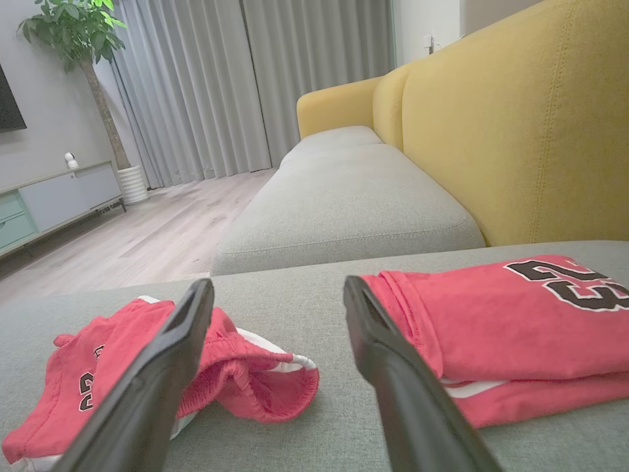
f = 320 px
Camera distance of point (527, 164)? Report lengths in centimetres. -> 54.9 cm
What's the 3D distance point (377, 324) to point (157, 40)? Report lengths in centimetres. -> 439.6 cm
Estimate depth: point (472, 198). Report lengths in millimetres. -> 739 mm
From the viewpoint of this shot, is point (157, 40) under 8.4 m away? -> yes
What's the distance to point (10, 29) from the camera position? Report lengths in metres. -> 2.366 m
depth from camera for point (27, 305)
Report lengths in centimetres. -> 49.6 cm
